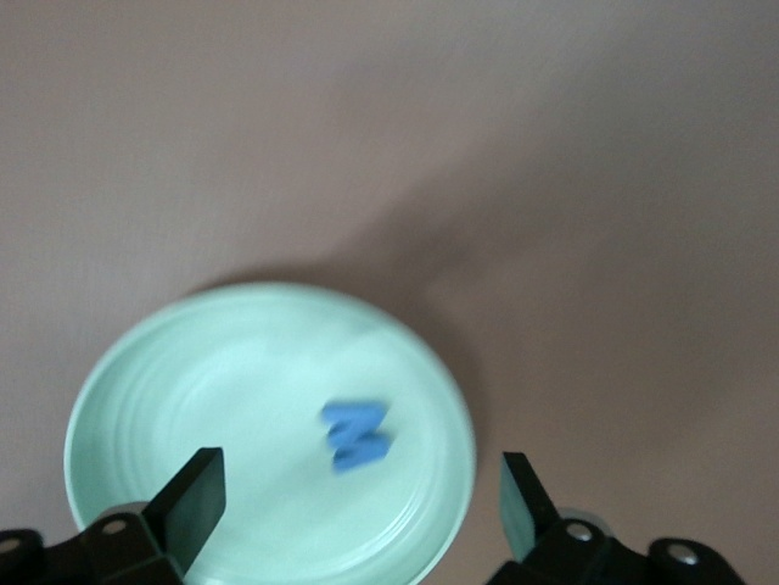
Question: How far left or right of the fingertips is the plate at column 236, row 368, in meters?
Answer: 0.068 meters left to line up with the plate at column 236, row 368.

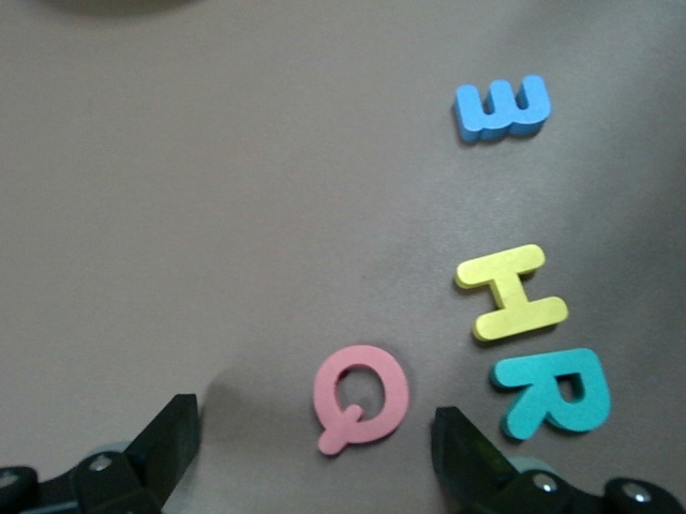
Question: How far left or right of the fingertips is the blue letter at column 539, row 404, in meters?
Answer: 0.072 meters right to line up with the blue letter at column 539, row 404.

